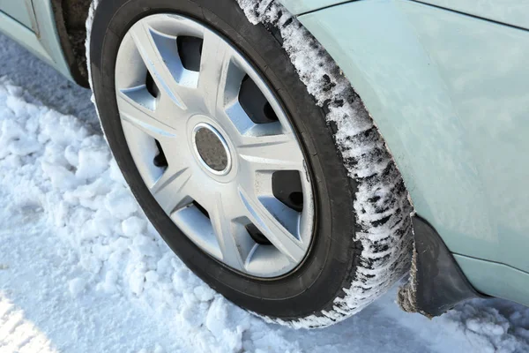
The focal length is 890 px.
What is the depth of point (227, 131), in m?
1.188
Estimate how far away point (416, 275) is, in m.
1.110
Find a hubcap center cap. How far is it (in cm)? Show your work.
Pixel: (212, 149)
Opposite edges: (198, 123), (224, 174)
Size in the image = sqrt((224 - 198)**2 + (174 - 123)**2) = 57 px
True size ~ 7.8 cm
Depth = focal length * true size / size in the image = 890 * 7.8 / 57 = 121.8 cm
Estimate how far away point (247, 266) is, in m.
1.290
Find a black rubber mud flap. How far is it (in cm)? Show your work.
Pixel: (433, 275)
Opposite edges: (424, 220), (439, 314)
Size in the image = sqrt((439 - 424)**2 + (314 - 220)**2) = 95 px
True size ~ 11.7 cm
Depth = focal length * true size / size in the image = 890 * 11.7 / 95 = 109.6 cm
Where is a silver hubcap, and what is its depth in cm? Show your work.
Pixel: (212, 145)
Opposite edges: (140, 21), (286, 272)
Size in the image = sqrt((286 - 140)**2 + (272 - 21)**2) = 290 px
True size ~ 40.1 cm
Depth = focal length * true size / size in the image = 890 * 40.1 / 290 = 123.1 cm
